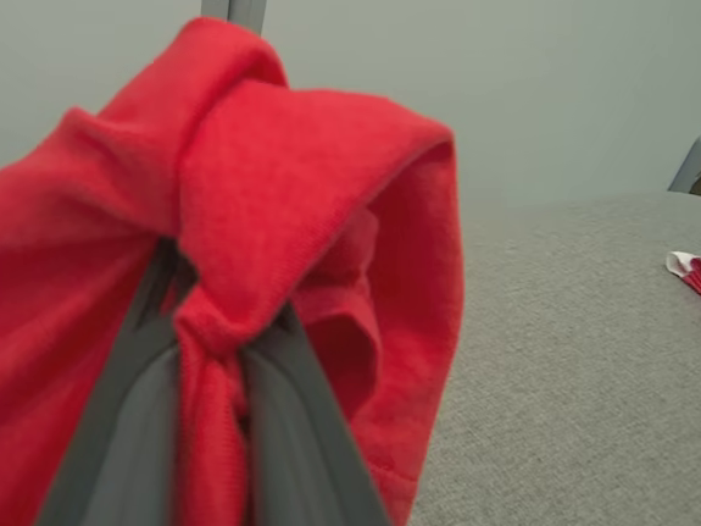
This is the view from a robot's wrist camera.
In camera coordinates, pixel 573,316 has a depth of 37.1cm.
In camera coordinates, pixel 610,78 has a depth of 85.8cm.
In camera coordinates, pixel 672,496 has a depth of 28.2cm.
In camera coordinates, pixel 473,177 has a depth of 84.1cm.
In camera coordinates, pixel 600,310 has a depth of 38.2cm.
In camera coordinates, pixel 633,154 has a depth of 97.8cm.
